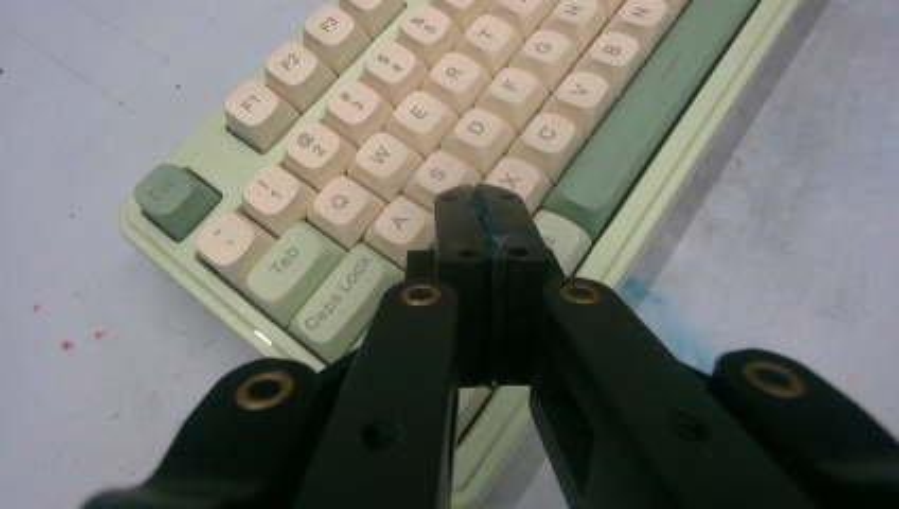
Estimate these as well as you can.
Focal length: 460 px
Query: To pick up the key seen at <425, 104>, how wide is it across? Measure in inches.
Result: roughly 0.6 inches
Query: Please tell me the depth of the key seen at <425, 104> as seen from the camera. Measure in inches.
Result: roughly 5.7 inches
